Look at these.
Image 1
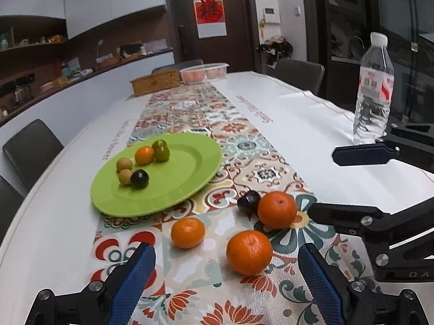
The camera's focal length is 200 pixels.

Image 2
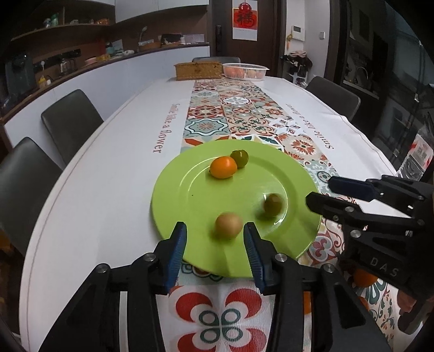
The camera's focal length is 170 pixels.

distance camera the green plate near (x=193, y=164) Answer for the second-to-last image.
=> 0.315 m
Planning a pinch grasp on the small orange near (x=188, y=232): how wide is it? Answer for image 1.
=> 0.035 m
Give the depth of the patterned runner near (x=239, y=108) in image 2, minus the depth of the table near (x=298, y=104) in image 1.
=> -0.091 m
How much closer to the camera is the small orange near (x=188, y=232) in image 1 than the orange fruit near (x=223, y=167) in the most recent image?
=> 0.033 m
